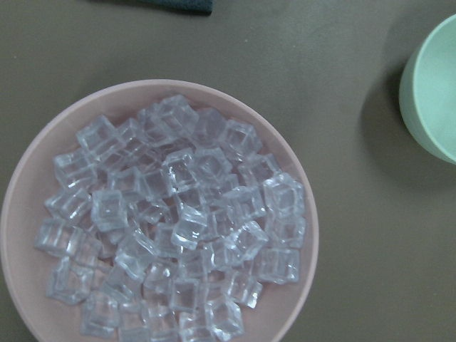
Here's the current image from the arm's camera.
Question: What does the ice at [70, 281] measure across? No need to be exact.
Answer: around 0.03 metres

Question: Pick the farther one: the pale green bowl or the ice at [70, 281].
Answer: the pale green bowl

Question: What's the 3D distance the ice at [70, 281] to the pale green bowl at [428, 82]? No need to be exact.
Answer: around 0.36 metres

